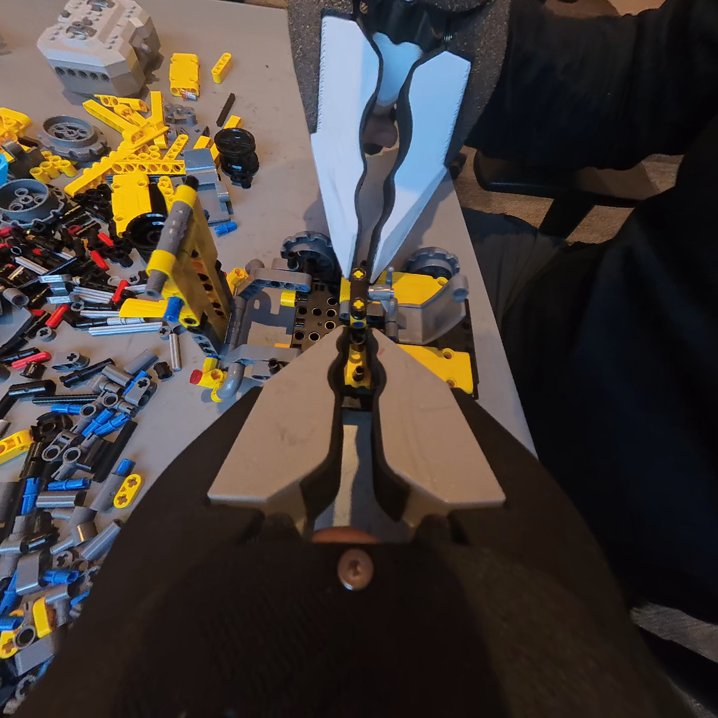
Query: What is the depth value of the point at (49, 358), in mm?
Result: Approximately 171 millimetres
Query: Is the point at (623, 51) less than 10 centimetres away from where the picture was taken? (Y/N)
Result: N
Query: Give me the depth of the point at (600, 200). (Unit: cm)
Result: Approximately 36.8 centimetres
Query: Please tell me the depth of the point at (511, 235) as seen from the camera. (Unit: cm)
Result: Approximately 37.3 centimetres
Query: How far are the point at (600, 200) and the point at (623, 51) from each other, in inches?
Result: Approximately 6.8 inches
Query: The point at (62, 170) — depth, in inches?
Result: Approximately 8.7 inches
